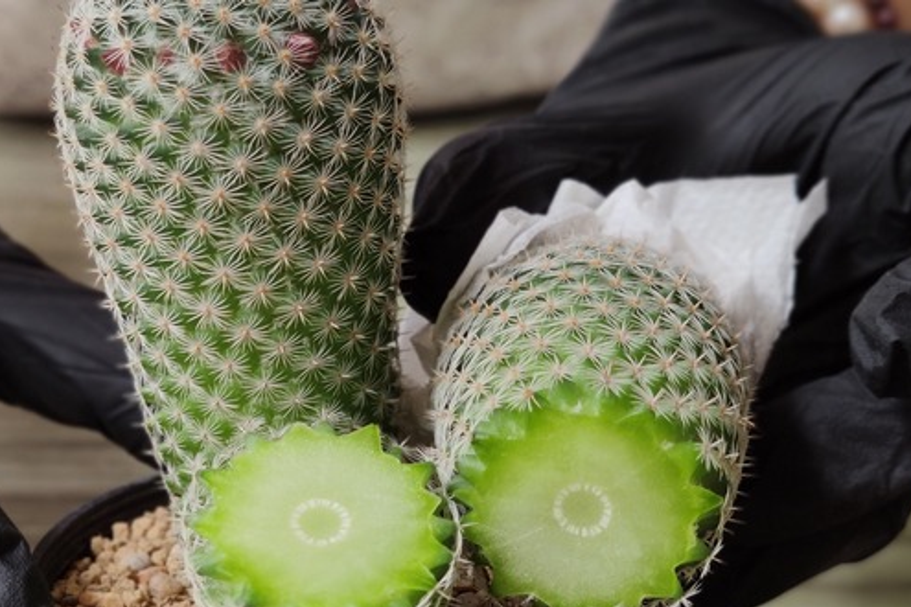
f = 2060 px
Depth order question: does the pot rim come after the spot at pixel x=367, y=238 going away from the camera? yep
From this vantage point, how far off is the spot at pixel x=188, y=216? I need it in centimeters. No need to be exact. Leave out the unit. 30
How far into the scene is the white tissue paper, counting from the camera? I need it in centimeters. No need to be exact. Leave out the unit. 35
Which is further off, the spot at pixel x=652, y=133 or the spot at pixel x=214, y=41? spot at pixel x=652, y=133
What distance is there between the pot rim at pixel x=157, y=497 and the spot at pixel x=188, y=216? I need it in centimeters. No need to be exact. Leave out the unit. 7
